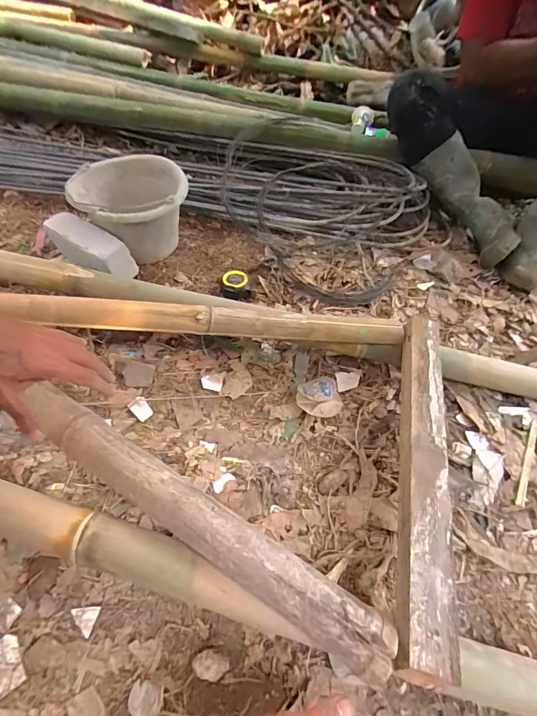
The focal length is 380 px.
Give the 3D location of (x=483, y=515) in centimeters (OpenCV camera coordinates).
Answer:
(33.4, 24.6, 59.0)

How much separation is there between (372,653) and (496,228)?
1112mm

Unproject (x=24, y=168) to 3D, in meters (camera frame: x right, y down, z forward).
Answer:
(-0.698, -0.545, 1.085)

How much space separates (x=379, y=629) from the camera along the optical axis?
0.393 m

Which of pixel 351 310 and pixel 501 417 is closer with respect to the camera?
pixel 501 417

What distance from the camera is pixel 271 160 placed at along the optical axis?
3.990 ft

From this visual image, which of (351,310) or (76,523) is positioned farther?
(351,310)

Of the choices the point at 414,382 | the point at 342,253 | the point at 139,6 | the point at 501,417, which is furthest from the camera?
the point at 139,6

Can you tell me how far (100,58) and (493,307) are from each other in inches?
63.56

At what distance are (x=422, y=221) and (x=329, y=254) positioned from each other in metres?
0.333

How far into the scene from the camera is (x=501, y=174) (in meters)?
1.127

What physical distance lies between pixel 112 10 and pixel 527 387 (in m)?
2.149

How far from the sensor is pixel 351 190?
1.020 m

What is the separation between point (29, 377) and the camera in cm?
41.3

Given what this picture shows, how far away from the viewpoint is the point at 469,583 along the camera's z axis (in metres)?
0.530

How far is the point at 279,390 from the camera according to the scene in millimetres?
729

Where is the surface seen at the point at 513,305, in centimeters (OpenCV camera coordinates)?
(62.4, -13.3, 96.5)

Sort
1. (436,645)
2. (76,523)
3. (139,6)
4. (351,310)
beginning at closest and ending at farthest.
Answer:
1. (436,645)
2. (76,523)
3. (351,310)
4. (139,6)

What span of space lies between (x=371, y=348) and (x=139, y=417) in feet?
1.454

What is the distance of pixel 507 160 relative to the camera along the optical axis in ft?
3.630

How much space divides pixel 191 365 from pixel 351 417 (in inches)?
12.69

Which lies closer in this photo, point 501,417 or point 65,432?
point 65,432

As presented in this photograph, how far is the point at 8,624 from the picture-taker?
1.508ft
